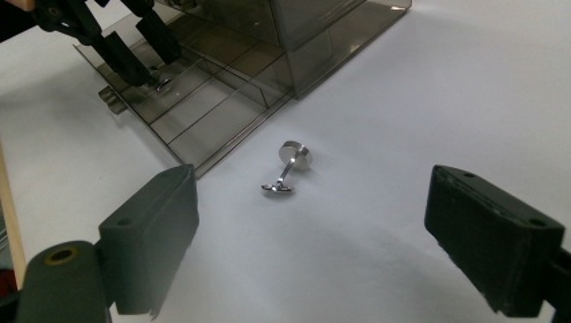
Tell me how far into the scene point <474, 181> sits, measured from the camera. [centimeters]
Depth: 8.0 centimeters.
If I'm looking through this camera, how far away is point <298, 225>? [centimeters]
14.1 centimeters from the camera.
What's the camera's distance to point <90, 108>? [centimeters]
Depth: 25.8 centimeters.
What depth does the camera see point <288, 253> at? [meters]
0.133 meters.
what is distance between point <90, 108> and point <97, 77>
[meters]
They're about 0.056 meters apart.
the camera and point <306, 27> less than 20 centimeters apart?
Yep.
